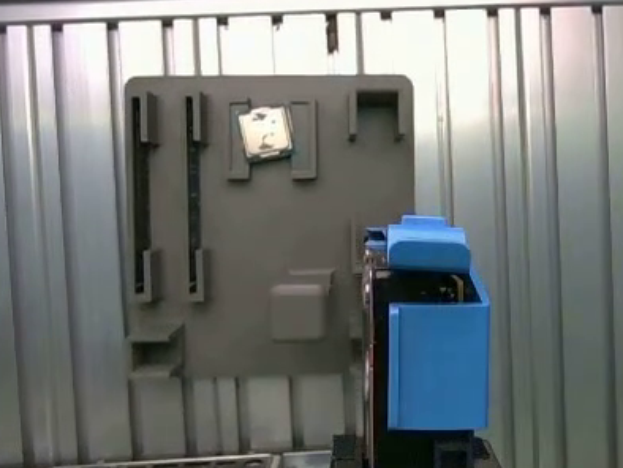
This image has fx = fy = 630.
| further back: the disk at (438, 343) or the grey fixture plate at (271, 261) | grey fixture plate |
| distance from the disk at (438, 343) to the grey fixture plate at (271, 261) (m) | 0.347 |
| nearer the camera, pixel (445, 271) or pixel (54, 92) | pixel (445, 271) |
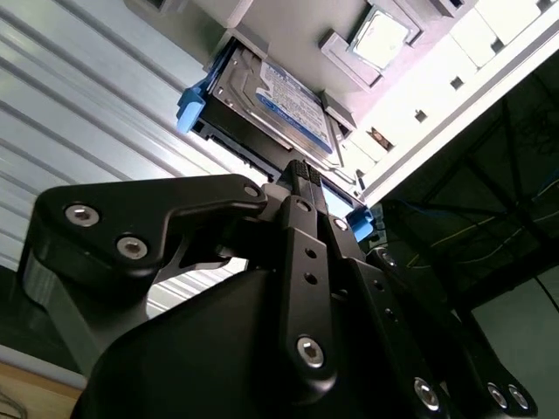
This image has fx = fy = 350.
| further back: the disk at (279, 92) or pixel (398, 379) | disk at (279, 92) |
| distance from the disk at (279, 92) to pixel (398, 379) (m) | 0.193 |
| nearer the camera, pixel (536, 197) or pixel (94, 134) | pixel (94, 134) |
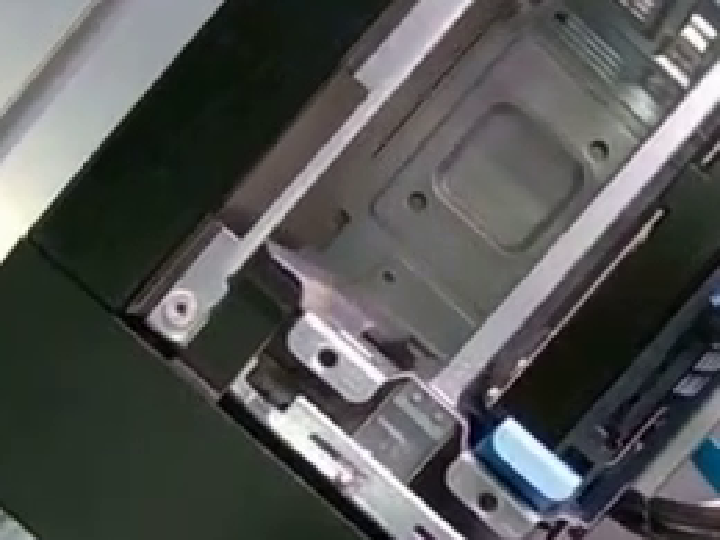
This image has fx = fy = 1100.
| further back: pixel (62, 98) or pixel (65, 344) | pixel (62, 98) |
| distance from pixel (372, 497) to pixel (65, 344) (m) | 0.053 |
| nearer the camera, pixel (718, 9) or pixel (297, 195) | pixel (297, 195) |
